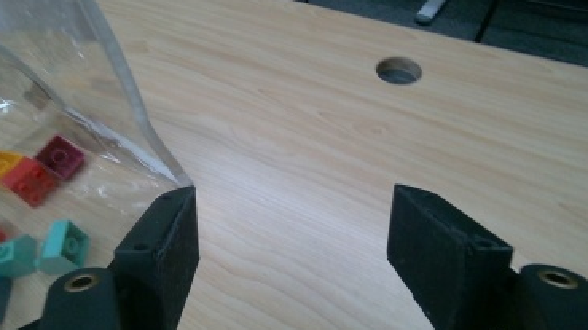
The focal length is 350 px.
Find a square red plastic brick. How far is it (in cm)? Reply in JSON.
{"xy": [61, 157], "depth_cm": 32.9}
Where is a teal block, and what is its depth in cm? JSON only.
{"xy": [5, 260], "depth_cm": 26.5}
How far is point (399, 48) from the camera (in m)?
0.409
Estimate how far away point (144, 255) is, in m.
0.068
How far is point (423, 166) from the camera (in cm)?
31.0
